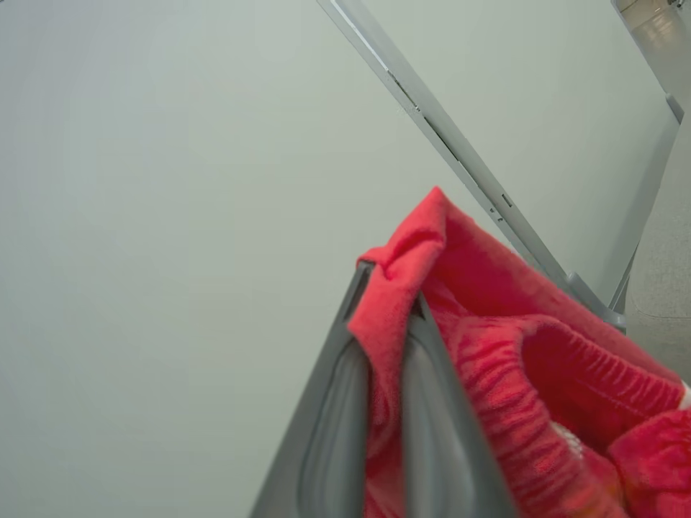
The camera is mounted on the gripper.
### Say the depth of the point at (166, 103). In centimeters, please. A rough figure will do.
~50 centimeters

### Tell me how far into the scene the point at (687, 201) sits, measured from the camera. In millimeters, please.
~518 millimeters

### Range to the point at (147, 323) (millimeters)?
~468 millimeters

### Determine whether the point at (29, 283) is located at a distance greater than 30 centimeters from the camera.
yes

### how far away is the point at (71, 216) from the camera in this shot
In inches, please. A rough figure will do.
~17 inches

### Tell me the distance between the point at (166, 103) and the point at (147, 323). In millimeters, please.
~307 millimeters

